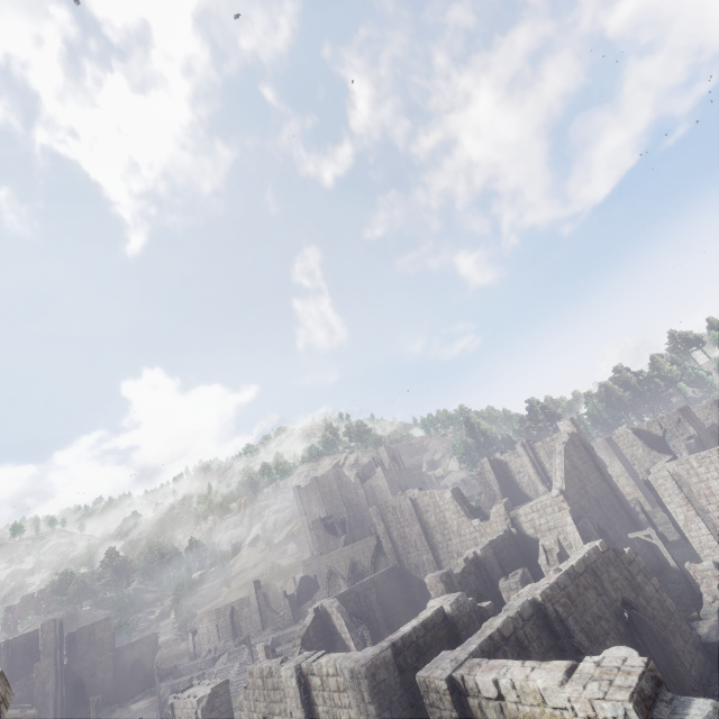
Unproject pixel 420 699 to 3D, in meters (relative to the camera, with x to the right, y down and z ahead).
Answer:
(2.12, 11.79, 12.47)

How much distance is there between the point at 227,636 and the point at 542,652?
54.2m

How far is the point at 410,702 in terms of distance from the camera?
12227 mm

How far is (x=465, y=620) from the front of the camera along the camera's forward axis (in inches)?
585

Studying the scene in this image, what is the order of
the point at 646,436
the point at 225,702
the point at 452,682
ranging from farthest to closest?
the point at 646,436 > the point at 225,702 > the point at 452,682

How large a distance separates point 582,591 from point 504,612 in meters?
4.00

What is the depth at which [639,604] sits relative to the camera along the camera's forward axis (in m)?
14.9

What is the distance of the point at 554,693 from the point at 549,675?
0.95 feet

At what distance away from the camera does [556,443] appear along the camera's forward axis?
31922 millimetres

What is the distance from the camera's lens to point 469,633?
1463 cm

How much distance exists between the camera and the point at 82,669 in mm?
50438

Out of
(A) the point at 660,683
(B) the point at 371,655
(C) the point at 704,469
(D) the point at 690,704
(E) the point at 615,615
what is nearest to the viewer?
(D) the point at 690,704

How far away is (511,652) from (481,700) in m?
2.84

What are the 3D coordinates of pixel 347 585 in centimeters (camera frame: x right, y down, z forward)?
(-137, 2637, 4188)

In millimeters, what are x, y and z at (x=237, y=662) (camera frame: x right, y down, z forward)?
(-14368, 35688, 42375)

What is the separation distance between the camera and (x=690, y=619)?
794 inches

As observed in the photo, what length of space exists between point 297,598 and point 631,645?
44.1 m

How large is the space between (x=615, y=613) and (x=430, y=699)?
906 centimetres

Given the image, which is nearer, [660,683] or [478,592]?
[660,683]

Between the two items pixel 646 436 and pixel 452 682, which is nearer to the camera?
pixel 452 682

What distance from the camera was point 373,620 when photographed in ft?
106

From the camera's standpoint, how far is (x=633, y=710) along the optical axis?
234 inches

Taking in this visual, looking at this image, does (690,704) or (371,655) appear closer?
(690,704)
